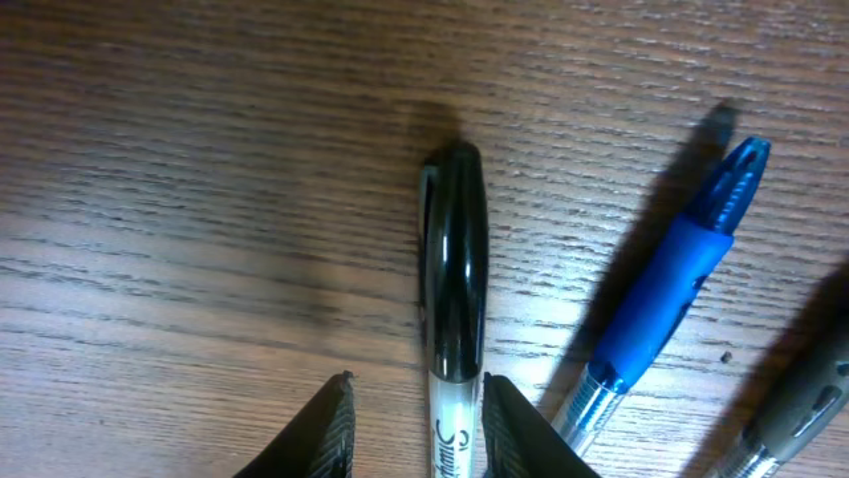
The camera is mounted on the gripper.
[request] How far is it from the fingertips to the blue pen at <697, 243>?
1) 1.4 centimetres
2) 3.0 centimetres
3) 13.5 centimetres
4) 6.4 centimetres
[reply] 4
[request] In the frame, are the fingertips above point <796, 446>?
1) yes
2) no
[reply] 1
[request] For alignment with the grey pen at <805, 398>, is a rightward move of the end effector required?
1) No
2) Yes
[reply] 2
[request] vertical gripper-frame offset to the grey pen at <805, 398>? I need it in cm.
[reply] 0.5 centimetres down
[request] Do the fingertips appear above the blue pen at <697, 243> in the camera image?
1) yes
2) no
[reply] 2
